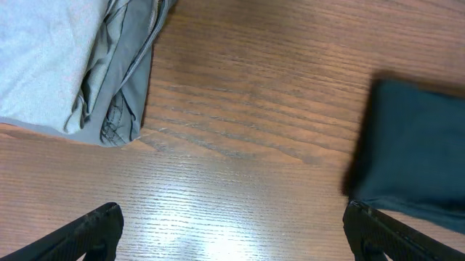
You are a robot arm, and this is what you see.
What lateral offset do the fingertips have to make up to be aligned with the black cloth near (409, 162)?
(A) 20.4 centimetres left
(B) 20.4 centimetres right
(B)
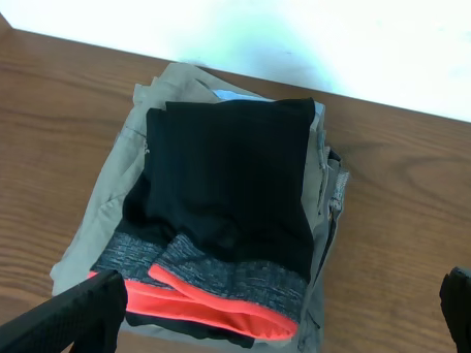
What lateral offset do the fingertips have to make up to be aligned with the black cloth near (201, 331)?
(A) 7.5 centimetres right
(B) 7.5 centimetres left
(B)
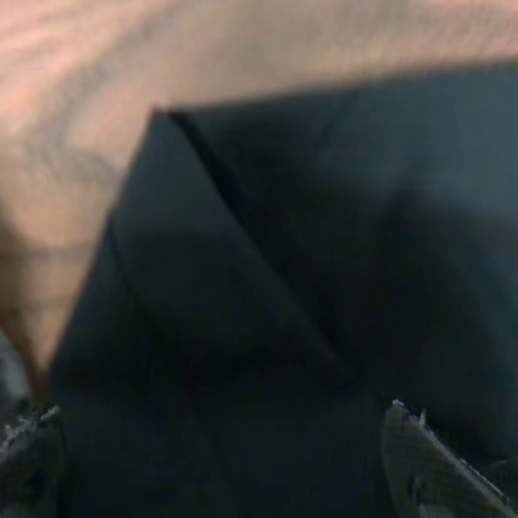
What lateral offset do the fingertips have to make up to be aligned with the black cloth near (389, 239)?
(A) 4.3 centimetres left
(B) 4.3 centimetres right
(B)
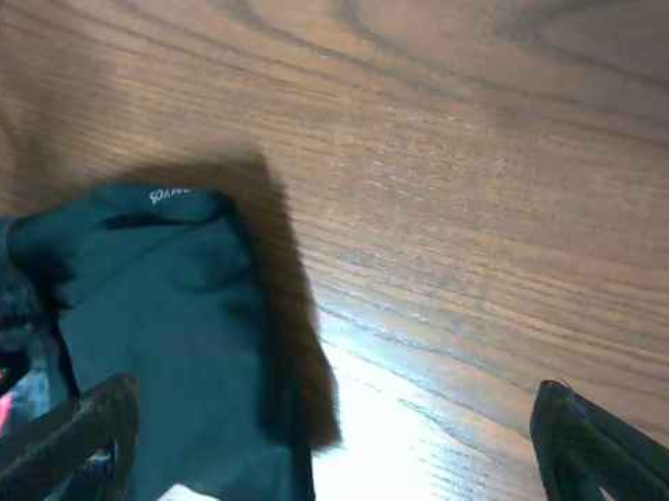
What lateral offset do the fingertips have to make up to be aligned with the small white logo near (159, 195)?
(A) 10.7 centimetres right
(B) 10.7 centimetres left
(B)
